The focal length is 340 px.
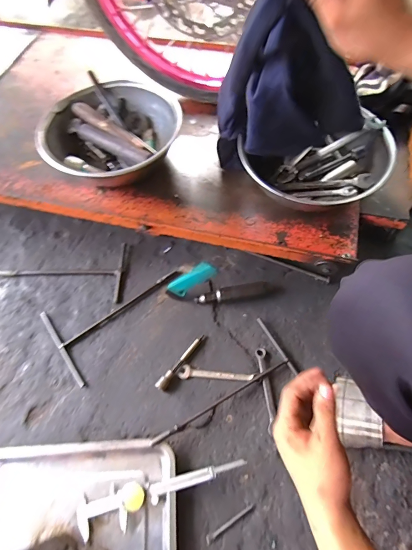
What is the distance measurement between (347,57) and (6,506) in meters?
0.801

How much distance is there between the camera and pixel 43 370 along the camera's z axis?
0.690 metres

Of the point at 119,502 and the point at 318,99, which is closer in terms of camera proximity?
the point at 318,99

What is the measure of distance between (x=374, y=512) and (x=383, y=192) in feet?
1.827

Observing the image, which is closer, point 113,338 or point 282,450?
point 282,450

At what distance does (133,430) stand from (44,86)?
0.841 meters

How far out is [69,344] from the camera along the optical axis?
0.705 metres

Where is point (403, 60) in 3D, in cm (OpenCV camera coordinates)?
(18.0, -19.5, 31.0)

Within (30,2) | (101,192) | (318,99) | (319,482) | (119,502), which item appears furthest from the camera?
(30,2)

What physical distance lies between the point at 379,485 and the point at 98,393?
20.35 inches

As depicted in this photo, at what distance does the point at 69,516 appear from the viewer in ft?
1.865

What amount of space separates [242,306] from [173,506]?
0.380m

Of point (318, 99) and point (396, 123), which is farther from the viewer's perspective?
point (396, 123)

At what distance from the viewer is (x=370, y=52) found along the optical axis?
0.315 meters

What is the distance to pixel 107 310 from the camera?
739 millimetres

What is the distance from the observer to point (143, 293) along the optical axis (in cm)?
75.5

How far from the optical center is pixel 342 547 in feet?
1.007

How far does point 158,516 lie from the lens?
55.7 centimetres

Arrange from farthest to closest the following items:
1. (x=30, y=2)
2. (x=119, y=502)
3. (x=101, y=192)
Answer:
(x=30, y=2), (x=101, y=192), (x=119, y=502)

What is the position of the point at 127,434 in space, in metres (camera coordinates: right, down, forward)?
(-0.141, 0.286, 0.614)

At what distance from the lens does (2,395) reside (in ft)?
2.190

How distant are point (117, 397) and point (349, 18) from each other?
2.123 ft

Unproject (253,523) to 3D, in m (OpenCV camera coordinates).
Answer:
(0.077, 0.403, 0.555)
